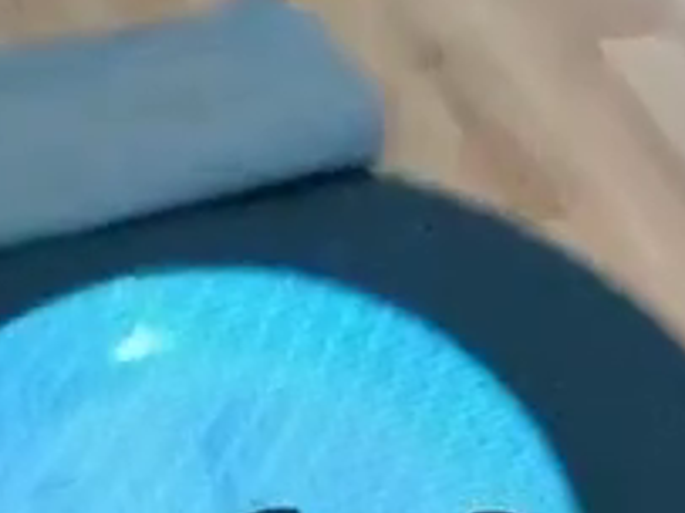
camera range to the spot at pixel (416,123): 490 mm
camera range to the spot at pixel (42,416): 338 mm
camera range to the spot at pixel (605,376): 388 mm
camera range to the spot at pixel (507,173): 470 mm
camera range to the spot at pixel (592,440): 368 mm
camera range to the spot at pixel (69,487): 322 mm
